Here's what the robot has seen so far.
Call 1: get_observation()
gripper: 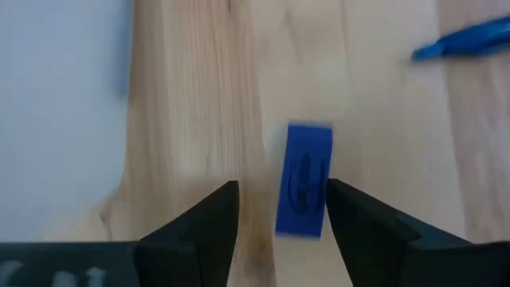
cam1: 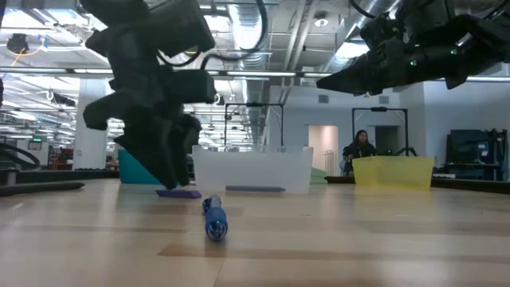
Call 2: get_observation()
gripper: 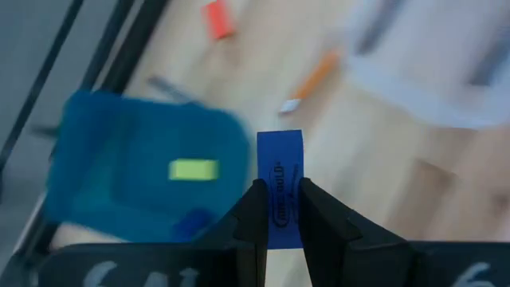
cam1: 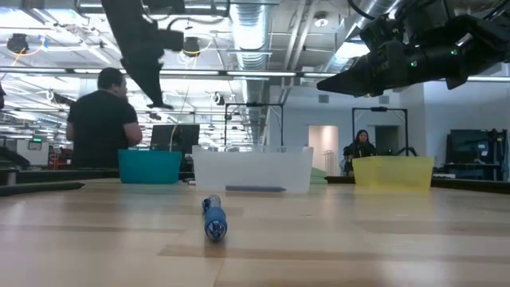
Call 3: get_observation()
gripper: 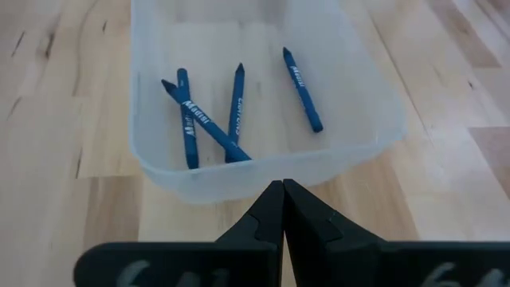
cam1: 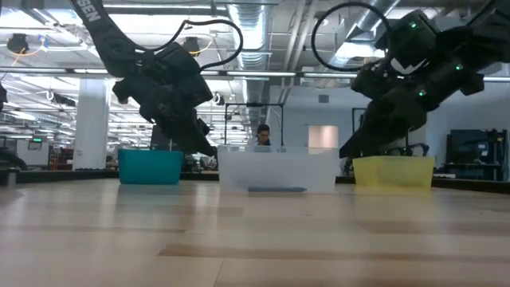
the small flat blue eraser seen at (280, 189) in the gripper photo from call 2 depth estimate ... 10.3 cm
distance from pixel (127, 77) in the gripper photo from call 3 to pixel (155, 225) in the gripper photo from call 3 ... 11.6 cm
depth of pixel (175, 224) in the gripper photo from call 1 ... 6.7 cm
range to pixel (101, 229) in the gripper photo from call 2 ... 24.9 cm
